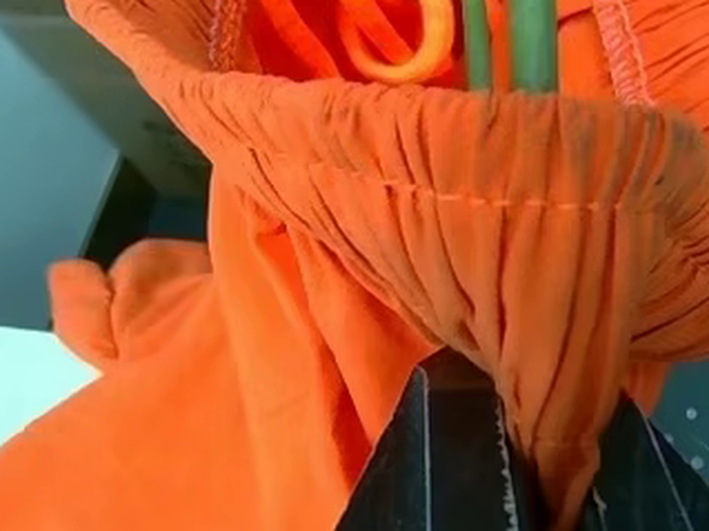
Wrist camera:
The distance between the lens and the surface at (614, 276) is 6.4 centimetres.
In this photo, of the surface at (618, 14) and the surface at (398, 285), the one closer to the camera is the surface at (398, 285).
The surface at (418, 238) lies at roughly 6.7 centimetres from the camera.
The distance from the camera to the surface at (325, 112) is 6.8 centimetres.
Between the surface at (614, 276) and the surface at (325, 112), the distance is 2.5 centimetres.
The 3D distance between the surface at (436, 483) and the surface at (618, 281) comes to 2.0 centimetres.
